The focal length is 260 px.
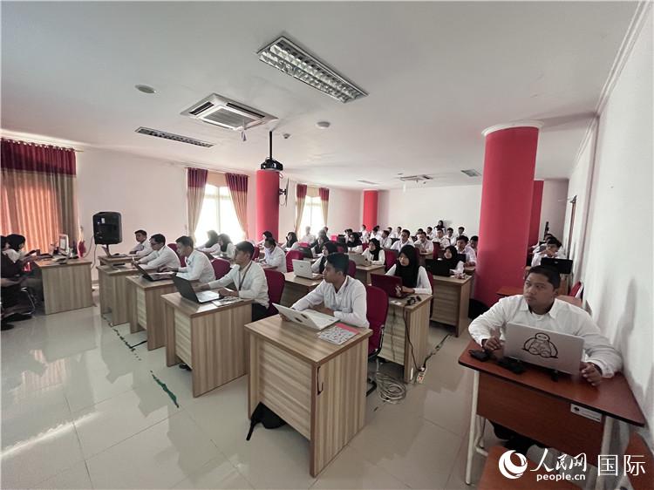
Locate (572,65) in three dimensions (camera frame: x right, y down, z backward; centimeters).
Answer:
(207, -151, -223)

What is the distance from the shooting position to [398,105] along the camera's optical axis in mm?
3117

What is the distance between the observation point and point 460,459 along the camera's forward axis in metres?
1.86

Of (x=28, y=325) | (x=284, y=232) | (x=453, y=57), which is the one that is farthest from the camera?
(x=284, y=232)

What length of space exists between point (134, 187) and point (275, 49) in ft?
19.4

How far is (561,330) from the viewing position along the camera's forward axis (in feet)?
5.69

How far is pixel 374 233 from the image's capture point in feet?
36.3

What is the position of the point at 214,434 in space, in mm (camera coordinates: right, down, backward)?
(-862, 1459, -2031)

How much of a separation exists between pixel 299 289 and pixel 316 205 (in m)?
8.04

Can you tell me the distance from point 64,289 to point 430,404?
19.1 ft

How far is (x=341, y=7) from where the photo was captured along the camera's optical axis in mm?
1646

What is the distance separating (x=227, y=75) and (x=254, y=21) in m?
0.83

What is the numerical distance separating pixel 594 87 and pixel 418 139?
220 centimetres

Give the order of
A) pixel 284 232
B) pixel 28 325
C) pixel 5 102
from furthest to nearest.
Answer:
pixel 284 232, pixel 28 325, pixel 5 102

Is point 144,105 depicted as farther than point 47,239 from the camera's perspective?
No

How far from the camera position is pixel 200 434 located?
2035 millimetres

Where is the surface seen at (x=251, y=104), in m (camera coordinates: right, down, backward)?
(-0.89, -1.66, -3.12)

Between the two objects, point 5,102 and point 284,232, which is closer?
point 5,102

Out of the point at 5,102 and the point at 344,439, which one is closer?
the point at 344,439

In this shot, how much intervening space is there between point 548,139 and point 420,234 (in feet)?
12.8

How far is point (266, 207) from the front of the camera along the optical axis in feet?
21.8

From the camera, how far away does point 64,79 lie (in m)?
2.62

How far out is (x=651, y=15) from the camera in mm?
1562
